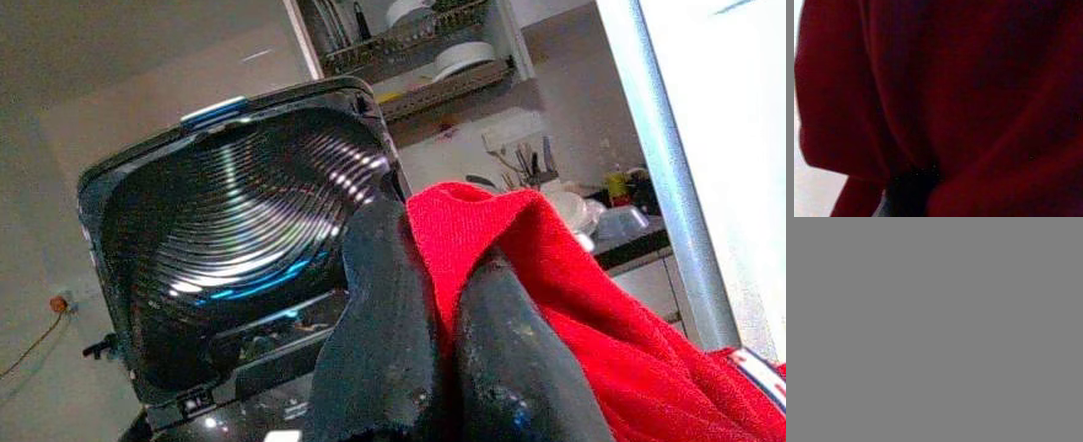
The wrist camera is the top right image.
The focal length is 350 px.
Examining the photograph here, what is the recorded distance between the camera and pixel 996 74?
5.9 cm

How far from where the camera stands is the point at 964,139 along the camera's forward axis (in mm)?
62

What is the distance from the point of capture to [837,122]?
0.084 metres

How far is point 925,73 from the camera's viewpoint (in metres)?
0.065

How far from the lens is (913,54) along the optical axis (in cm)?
6.5

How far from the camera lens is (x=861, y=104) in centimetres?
8.0

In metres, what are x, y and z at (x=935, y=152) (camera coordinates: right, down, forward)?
(-0.001, 0.009, 0.069)

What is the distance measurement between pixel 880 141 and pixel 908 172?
0.010 metres

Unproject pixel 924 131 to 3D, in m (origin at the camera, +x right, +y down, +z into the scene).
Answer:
(-0.003, 0.004, 0.069)

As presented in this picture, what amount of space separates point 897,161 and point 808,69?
3.0cm

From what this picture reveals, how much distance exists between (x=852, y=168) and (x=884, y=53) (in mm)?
37

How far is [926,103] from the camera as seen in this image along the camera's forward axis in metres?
0.066

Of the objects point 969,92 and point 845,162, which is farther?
point 845,162

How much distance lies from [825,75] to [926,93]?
2.9cm

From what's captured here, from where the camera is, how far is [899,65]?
2.59 inches

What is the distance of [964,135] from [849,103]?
0.032 m

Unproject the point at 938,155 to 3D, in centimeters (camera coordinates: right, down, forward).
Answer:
(0.0, 0.9, 6.7)

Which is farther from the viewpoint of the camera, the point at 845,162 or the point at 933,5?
the point at 845,162

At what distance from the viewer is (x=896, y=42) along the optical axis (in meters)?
0.064

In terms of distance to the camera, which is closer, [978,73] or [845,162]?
[978,73]
